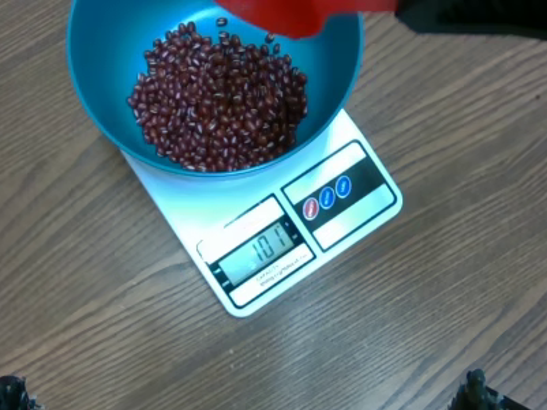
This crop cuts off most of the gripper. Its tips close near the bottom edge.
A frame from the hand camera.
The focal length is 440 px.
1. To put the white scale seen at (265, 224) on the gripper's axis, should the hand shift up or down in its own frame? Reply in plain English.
It's down.
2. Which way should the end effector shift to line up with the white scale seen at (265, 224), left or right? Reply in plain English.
Right, judging by the image.
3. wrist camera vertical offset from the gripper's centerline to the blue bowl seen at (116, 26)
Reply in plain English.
Nudge it 7.5cm up.
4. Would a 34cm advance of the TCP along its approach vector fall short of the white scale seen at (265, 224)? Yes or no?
no
